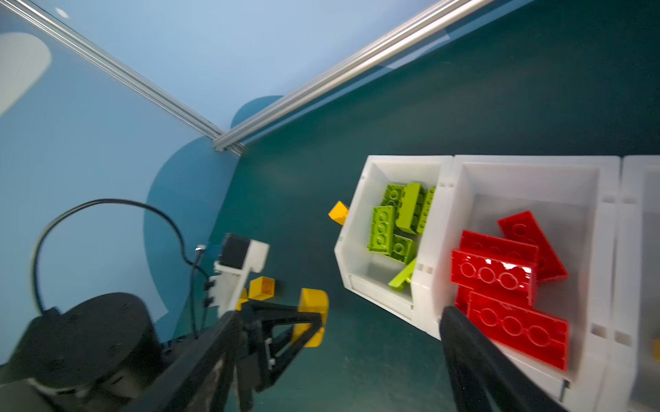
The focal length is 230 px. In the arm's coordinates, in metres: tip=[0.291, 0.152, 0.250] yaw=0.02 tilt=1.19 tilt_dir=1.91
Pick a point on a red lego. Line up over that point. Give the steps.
Red lego: pixel (532, 332)
Going straight down, the gripper lands at: (465, 347)
Offset right in the picture ~ 0.064 m
Offset up in the picture ~ 0.005 m
Picture right, in the arm's axes = (cos(yaw), sin(yaw)) = (cos(0.02), sin(0.02)) = (1.000, 0.020)
Picture up, in the arm's axes = (-sin(yaw), cos(yaw)) = (-0.020, 1.000)
Move = offset right * picture right + offset up * picture up = 0.064 * (1.000, 0.020) + 0.005 * (-0.020, 1.000) = (0.064, 0.006) m
Goal = tip + move = (0.291, 0.152) + (0.064, 0.006) = (0.355, 0.158) m
Length of the move = sqrt(0.064**2 + 0.006**2) = 0.064 m
Lined up before moving (within 0.02 m)? 0.064 >= 0.02, so no
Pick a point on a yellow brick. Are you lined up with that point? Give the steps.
Yellow brick: pixel (262, 286)
Going straight down, the gripper lands at: (465, 347)
Offset right in the picture ~ -0.330 m
Offset up in the picture ~ 0.106 m
Picture right, in the arm's axes = (cos(yaw), sin(yaw)) = (cos(0.02), sin(0.02)) = (1.000, 0.020)
Picture up, in the arm's axes = (-sin(yaw), cos(yaw)) = (-0.020, 1.000)
Move = offset right * picture right + offset up * picture up = -0.330 * (1.000, 0.020) + 0.106 * (-0.020, 1.000) = (-0.332, 0.099) m
Goal = tip + move = (0.291, 0.152) + (-0.332, 0.099) = (-0.041, 0.251) m
Length of the move = sqrt((-0.332)**2 + 0.099**2) = 0.346 m
Lined up (within 0.02 m)? 0.346 >= 0.02, so no
